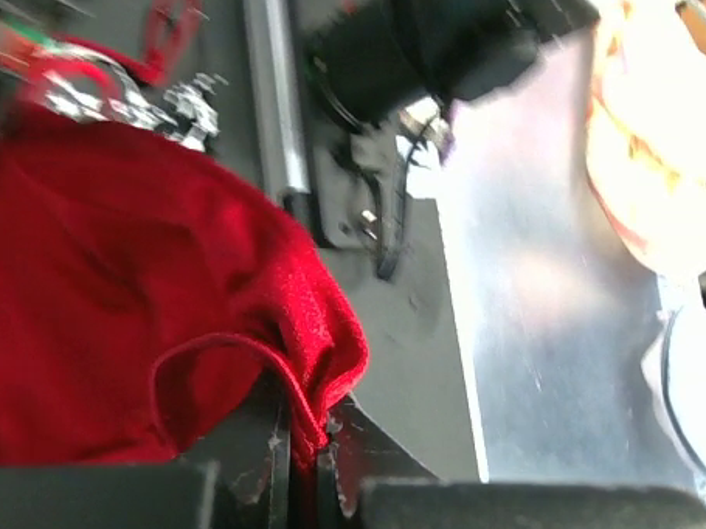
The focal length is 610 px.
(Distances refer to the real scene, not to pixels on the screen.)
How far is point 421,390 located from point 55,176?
248 millimetres

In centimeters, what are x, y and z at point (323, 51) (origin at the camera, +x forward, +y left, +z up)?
(32.8, 1.6, 11.4)

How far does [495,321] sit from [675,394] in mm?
212

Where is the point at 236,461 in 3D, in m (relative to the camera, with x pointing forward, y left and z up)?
(0.083, 0.016, -0.028)

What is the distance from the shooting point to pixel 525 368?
42.9 cm

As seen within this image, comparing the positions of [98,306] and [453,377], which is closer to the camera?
[98,306]

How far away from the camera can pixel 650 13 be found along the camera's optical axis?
2.101ft

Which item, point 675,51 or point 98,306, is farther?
point 675,51

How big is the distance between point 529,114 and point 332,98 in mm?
242

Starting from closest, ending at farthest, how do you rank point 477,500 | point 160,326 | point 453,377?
point 477,500 < point 160,326 < point 453,377

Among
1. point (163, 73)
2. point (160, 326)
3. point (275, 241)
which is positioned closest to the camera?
point (275, 241)

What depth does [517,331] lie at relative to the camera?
0.432 m

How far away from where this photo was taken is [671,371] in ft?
1.709

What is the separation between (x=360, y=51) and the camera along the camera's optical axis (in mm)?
309

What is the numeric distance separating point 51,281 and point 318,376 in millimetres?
96

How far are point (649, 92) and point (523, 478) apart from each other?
1.306 ft

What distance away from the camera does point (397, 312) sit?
35.1cm

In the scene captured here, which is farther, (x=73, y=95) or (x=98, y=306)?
(x=73, y=95)

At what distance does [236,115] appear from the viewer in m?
0.306

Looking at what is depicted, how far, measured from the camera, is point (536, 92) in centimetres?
52.7

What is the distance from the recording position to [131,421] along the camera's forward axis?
0.154m

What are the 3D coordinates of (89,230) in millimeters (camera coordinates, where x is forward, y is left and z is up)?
(156, 70, 9)

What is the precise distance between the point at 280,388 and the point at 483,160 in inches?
14.37
